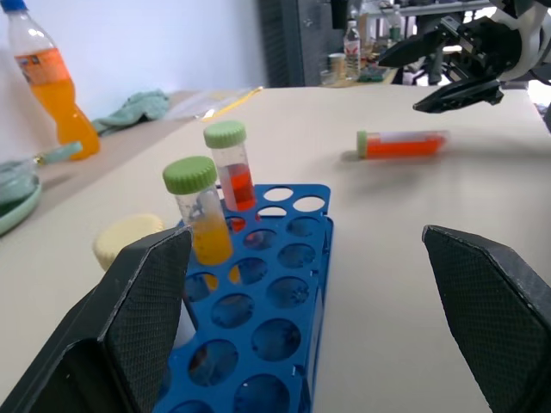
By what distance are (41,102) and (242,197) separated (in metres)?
0.459

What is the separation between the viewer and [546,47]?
1.115 feet

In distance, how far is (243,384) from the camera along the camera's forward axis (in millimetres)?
167

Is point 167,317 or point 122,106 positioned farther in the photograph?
point 122,106

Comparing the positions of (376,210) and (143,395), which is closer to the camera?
(143,395)

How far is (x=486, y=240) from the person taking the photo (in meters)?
0.078

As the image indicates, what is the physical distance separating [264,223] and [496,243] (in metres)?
0.212

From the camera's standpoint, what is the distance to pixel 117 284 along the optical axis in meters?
0.065

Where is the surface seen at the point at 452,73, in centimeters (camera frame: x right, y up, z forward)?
(19.9, 15.1, 37.6)

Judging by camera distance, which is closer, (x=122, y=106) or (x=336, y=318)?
(x=336, y=318)

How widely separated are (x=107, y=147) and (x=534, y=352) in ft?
2.266

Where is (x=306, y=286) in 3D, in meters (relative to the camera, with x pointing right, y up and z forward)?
(0.020, -0.051, 0.217)

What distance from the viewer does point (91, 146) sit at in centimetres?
59.8

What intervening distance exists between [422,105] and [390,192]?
108mm

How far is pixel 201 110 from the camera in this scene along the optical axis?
728 mm

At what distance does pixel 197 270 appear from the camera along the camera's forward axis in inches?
9.38

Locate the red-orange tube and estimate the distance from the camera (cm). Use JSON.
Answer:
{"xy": [403, 143], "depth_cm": 42.6}

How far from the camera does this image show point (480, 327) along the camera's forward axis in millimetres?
74
